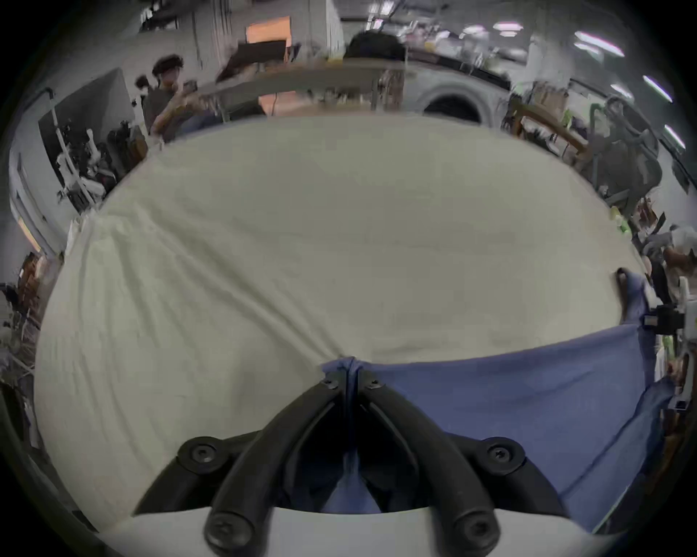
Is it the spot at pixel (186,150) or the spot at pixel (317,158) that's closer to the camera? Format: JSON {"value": "spot at pixel (317,158)"}
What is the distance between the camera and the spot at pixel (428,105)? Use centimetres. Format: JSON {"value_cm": 73}
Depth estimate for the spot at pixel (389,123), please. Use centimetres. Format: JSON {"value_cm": 42}
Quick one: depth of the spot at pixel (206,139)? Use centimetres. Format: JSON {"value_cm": 45}
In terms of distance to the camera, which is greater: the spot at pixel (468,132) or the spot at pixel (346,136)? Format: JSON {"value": "spot at pixel (468,132)"}
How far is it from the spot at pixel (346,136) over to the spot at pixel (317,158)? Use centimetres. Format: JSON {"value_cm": 12}
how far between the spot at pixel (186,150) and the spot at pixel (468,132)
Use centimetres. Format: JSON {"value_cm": 84}
